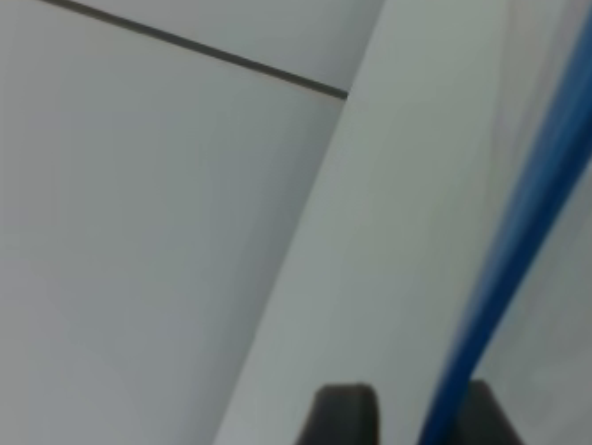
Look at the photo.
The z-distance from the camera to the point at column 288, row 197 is 456 mm.
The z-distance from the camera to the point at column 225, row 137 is 442 mm.
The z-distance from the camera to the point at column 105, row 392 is 483 mm.
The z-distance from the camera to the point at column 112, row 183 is 444 mm.
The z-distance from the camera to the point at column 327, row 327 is 420 mm.
